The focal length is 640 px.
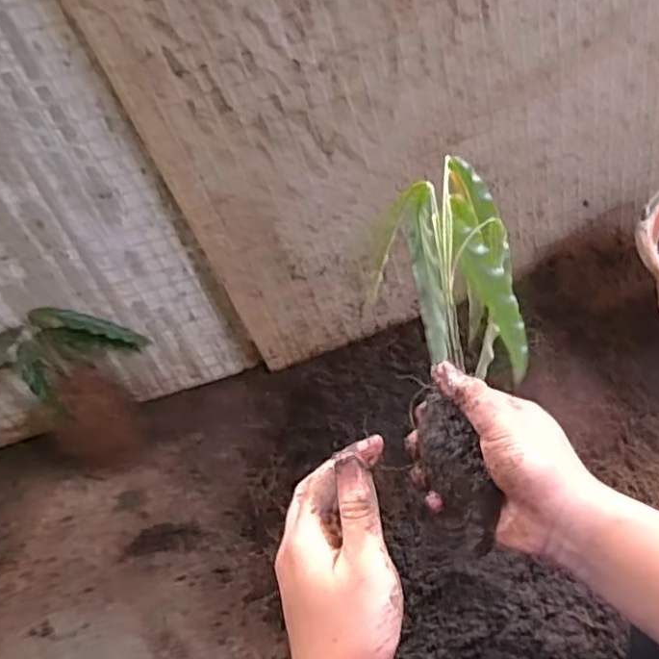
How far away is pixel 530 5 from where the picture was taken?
0.710 metres

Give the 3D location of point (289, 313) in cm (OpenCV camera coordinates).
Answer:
(-4.9, -2.2, 92.0)

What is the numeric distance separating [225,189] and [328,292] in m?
0.209

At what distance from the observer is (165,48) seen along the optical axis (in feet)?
2.229

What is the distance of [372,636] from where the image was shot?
0.943 feet

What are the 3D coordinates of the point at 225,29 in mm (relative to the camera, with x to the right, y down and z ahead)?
(-97, -300, 677)

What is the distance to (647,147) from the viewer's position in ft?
2.809

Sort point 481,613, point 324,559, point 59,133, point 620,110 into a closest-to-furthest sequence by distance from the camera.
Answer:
point 324,559
point 481,613
point 59,133
point 620,110

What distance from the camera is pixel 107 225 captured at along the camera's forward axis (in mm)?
814

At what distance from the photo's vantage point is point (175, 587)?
868 mm

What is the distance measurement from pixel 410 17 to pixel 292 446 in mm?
563

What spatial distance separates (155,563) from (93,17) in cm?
63.8

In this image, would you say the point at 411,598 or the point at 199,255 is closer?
the point at 411,598

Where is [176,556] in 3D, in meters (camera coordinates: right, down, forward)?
(-0.191, 0.299, 0.888)

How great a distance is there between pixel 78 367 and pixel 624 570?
2.550 feet

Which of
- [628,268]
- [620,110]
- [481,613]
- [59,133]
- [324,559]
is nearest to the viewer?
[324,559]

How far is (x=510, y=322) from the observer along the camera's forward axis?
45.2 cm

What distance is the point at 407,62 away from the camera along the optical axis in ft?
2.390

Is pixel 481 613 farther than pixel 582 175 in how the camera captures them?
No

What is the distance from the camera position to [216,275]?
86.6cm

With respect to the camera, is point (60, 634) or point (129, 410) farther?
point (129, 410)

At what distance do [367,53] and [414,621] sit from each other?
0.625 metres

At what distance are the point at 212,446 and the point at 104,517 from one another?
0.162 meters
